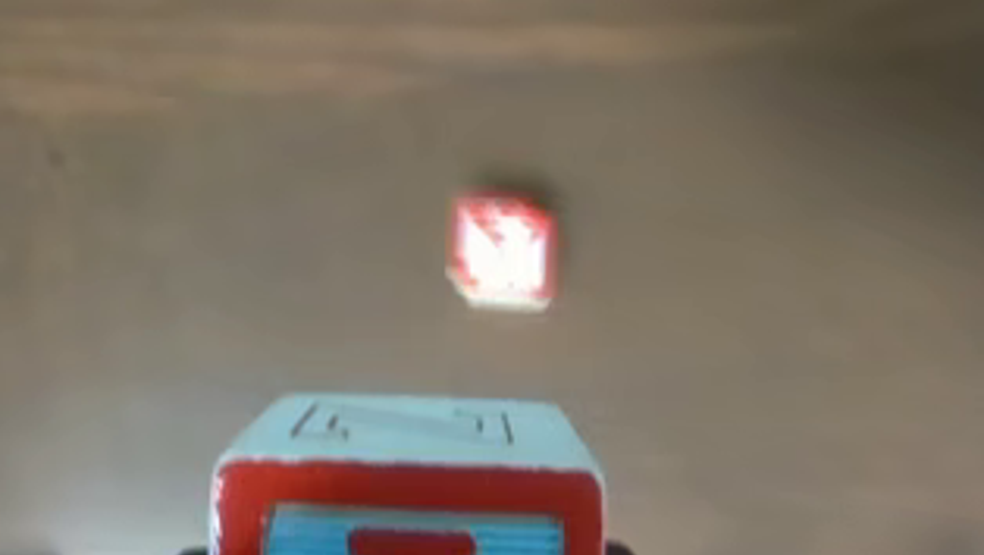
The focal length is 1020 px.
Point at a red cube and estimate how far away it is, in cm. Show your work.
Pixel: (496, 246)
Opposite edges: (498, 304), (506, 195)
Span in the image = √((506 - 498)² + (304 - 195)²) = 109 px
Actual span ≈ 3.9 cm
Depth = focal length · actual span / span in the image = 1020 · 3.9 / 109 = 36.5 cm
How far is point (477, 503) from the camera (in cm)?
7.5
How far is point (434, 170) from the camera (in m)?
0.40
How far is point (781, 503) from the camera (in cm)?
36.8
